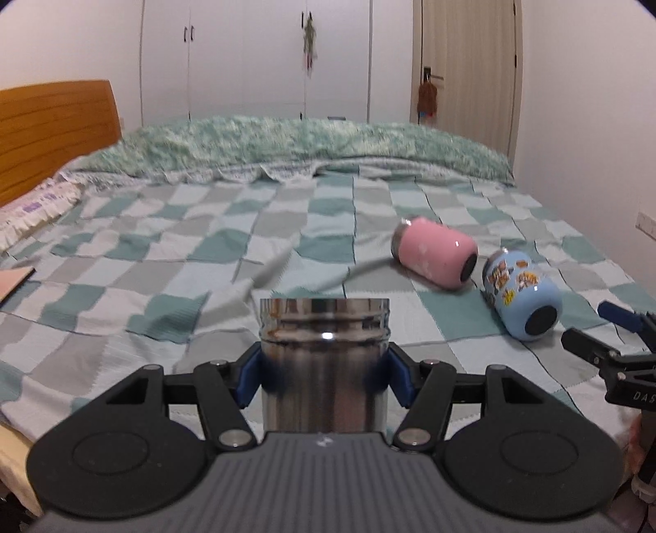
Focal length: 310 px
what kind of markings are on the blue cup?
small colourful cartoon-like pictures
Now determine: the folded green quilt located at (295, 144) or the checked blanket located at (205, 254), which is farther from the camera?
The folded green quilt
Say how far the steel cup located at (324, 361) is from the blue sticker cup located at (521, 299). No need to be exact.
29 centimeters
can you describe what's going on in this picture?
a black and blue gripper is around a shiny metal container at a bed, with a pink cup and a blue cup lying on the covers and another gripper partly in view on the right.
If I'm looking through this camera, how far away is the point at (221, 66)? No need to be exact.
174 centimeters
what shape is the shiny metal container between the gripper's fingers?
it's a cylinder with a slightly wider band around the top.
